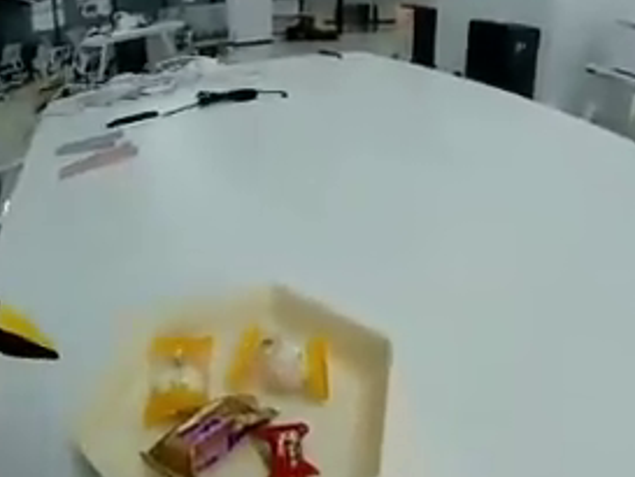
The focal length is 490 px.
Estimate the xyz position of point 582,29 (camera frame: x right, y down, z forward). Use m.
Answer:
(1.517, -1.320, 2.438)

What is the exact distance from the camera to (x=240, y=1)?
19.222 ft

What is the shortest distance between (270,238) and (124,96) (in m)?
0.97

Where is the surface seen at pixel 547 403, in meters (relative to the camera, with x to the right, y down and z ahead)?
(0.165, 0.115, 0.310)

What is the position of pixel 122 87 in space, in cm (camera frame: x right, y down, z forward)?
(-57.8, -46.1, 132.9)

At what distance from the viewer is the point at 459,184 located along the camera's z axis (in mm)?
649

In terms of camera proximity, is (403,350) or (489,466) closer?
(489,466)

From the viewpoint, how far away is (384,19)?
6.24 m

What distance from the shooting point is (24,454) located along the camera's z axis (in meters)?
0.28

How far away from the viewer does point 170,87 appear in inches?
51.14

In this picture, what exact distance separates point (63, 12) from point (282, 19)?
10.059ft

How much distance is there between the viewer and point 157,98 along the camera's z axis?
3.932ft

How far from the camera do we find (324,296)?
1.412 feet

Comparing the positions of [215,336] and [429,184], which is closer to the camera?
[215,336]

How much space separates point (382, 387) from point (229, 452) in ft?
0.35

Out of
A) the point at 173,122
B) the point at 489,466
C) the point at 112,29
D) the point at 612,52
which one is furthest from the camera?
the point at 112,29

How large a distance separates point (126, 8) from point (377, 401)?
6965 mm

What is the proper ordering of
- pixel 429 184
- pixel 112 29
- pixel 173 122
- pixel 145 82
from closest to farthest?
pixel 429 184, pixel 173 122, pixel 145 82, pixel 112 29

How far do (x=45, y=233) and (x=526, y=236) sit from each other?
0.59 meters

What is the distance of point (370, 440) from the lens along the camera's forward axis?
26.9 centimetres

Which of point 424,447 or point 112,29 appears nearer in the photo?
point 424,447

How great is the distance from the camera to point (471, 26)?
260.5 cm

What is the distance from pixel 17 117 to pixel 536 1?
5.14 metres
